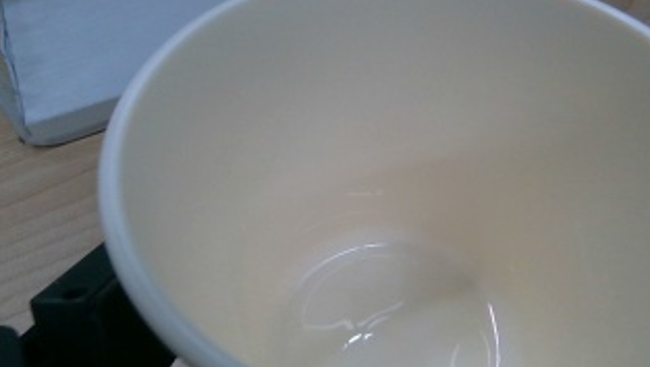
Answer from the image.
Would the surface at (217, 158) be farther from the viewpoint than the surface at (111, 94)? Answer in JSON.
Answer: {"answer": false}
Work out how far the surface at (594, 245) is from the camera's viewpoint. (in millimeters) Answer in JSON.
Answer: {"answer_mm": 89}
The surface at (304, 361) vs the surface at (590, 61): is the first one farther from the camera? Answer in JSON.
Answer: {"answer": true}
